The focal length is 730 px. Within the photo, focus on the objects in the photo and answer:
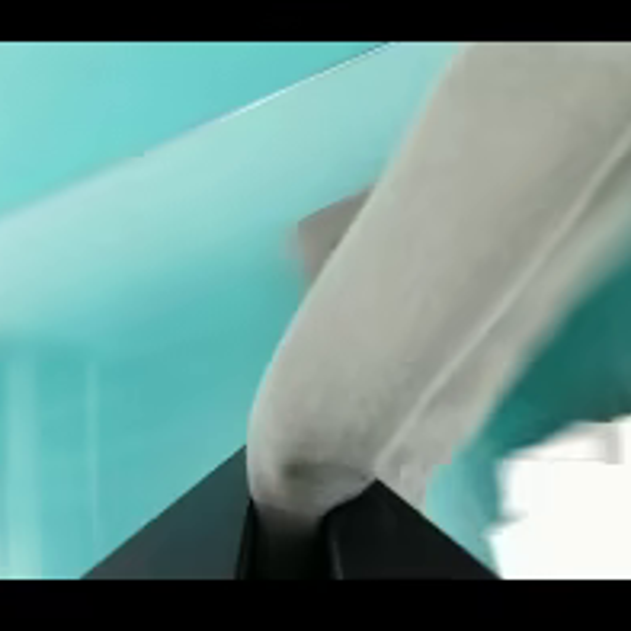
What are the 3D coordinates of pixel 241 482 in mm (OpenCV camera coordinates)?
(-14, 32, 139)

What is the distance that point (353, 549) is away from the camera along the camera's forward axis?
11.7cm

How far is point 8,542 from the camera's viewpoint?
1.598 feet

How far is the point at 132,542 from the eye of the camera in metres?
0.109

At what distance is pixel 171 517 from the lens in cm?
11.9

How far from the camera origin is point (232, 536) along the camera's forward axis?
0.381 ft

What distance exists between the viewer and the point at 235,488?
0.444 ft

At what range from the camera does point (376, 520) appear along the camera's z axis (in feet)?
0.404

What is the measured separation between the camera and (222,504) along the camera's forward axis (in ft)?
0.416

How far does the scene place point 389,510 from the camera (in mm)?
128
